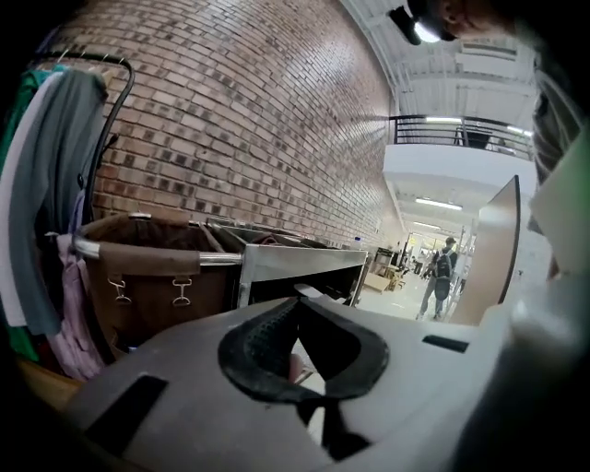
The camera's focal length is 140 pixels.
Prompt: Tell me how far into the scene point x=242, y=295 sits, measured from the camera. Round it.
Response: 10 in.

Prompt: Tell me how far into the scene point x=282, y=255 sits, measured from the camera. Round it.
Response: 12 in.

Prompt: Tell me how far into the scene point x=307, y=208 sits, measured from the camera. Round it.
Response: 43 in.

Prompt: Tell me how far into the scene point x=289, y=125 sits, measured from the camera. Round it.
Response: 31 in.

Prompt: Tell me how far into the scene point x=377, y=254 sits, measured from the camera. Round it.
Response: 129 in.

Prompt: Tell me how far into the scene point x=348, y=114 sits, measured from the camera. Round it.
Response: 46 in.

